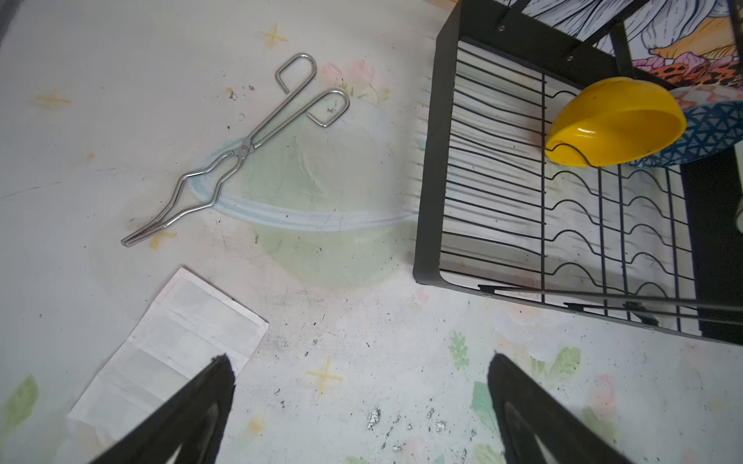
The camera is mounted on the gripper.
Seen through the back of a slide of this image, which side holds the dish rack located at (538,232), left or right?
left
Sweeping sideways from the photo's centre, which direction gets you to the dish rack located at (538,232) before you hit the edge, left or right?
right
